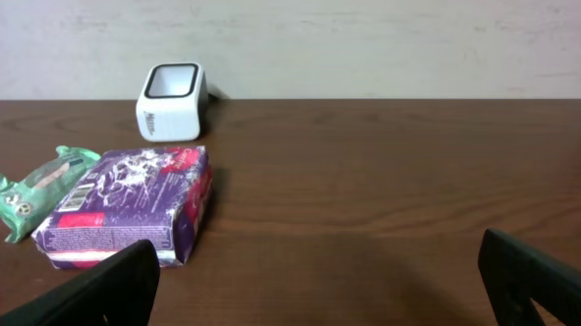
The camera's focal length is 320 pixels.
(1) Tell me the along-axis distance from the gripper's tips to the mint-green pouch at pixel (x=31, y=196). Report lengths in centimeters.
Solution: About 19.5 centimeters
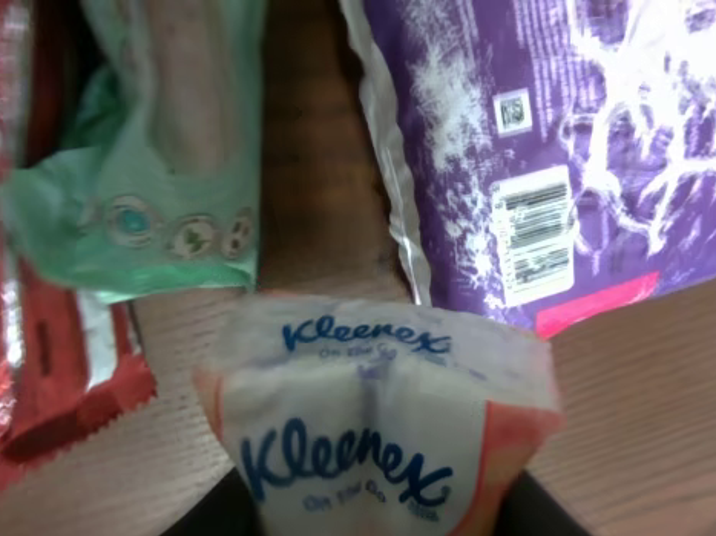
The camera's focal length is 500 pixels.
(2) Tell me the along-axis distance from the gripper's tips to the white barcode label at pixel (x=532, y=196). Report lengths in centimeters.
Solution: About 4.2 centimeters
